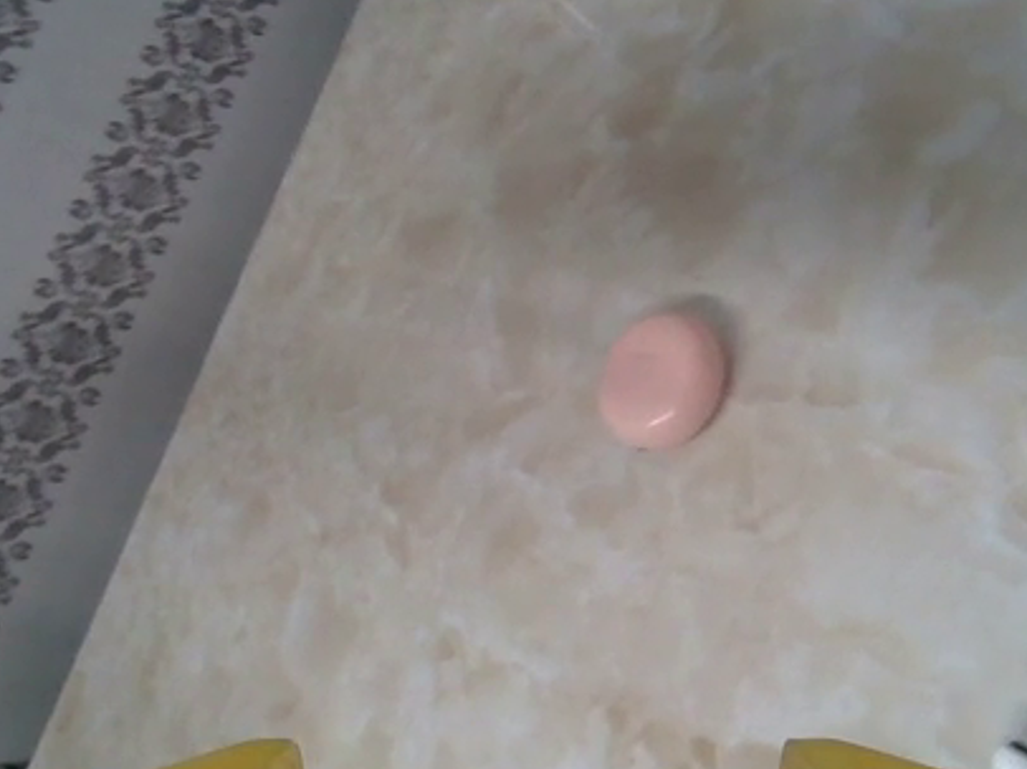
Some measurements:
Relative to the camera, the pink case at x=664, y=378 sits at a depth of 0.334 m.
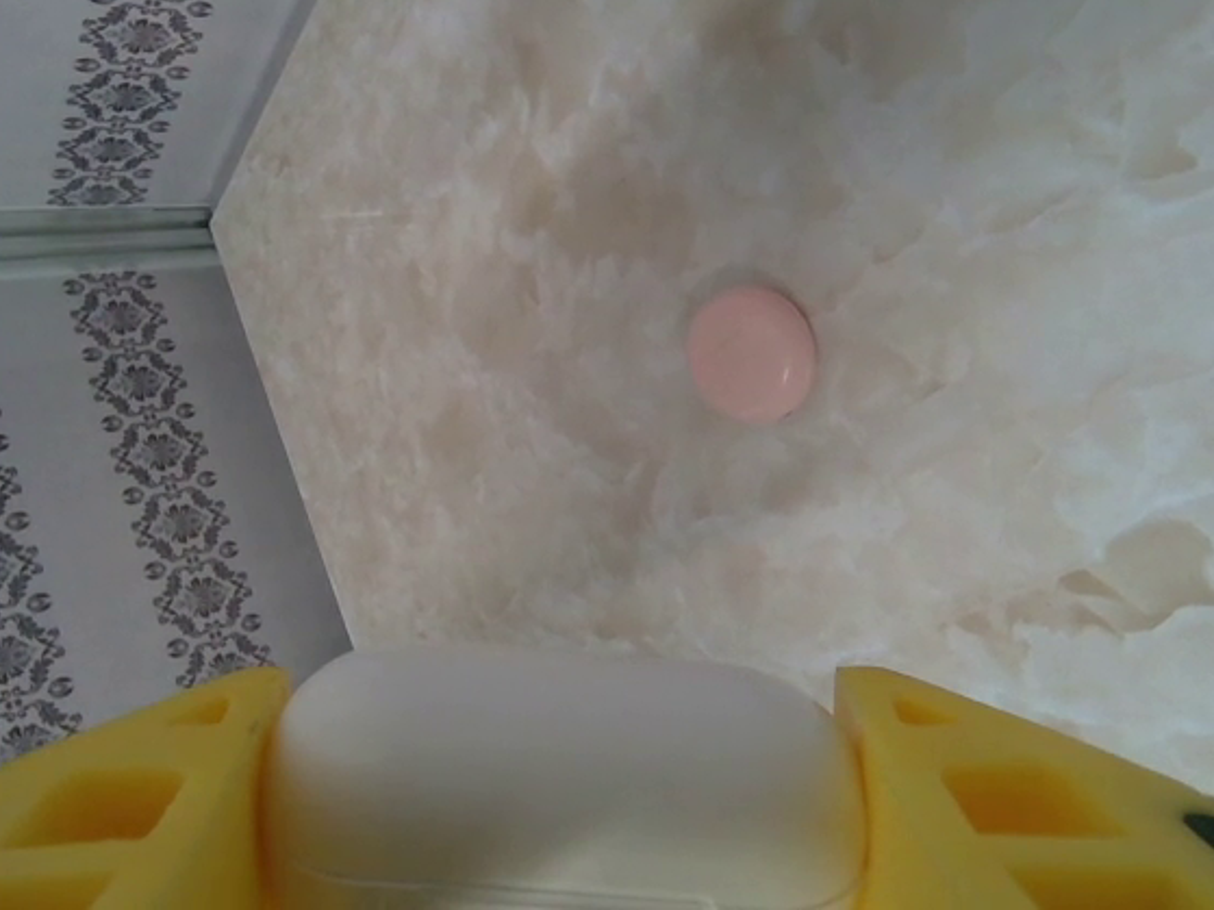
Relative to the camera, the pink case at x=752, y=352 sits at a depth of 0.293 m.
